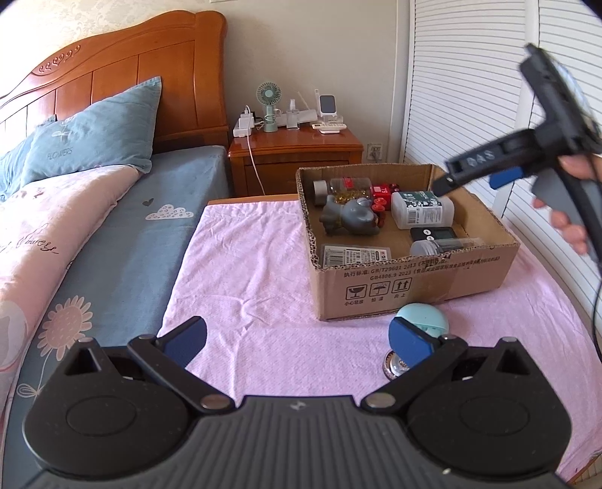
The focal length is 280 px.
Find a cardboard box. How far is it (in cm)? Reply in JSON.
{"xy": [402, 281], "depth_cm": 25.8}
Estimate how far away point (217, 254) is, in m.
0.38
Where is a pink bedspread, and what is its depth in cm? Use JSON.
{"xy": [243, 274], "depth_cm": 34.7}
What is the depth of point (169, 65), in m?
0.84
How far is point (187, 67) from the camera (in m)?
0.86
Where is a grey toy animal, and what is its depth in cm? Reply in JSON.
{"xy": [354, 216], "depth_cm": 33.7}
